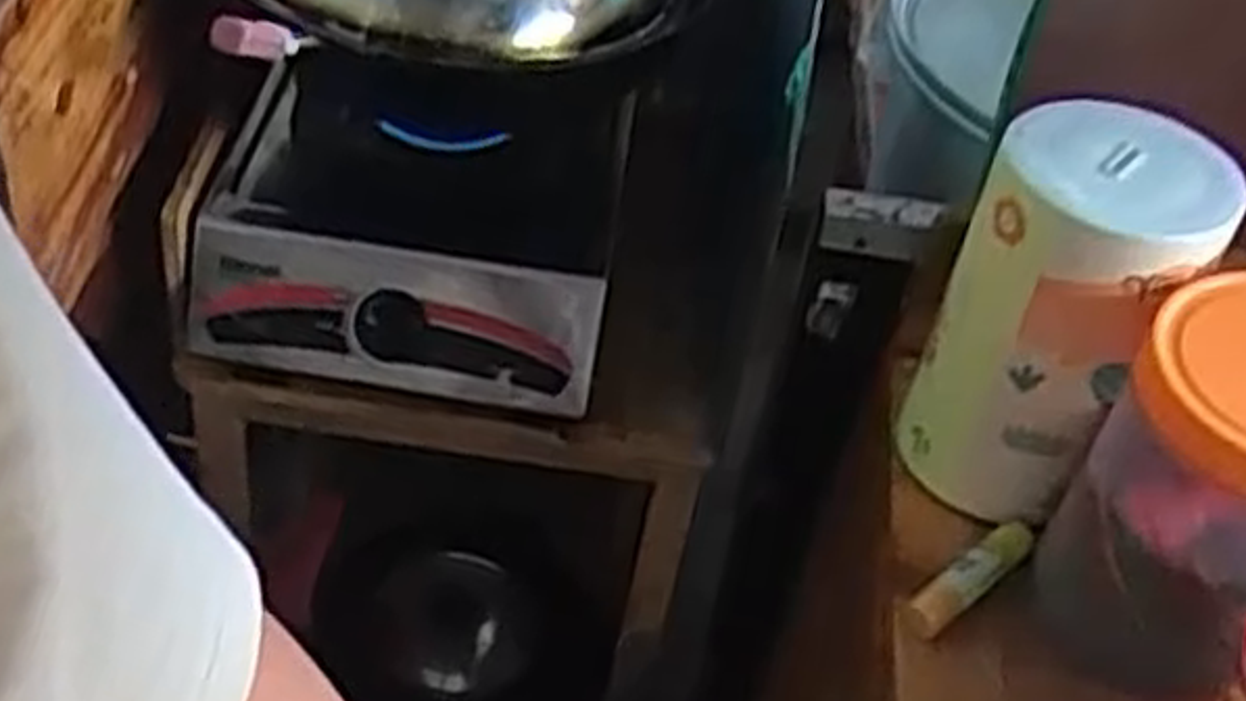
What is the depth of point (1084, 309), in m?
0.705
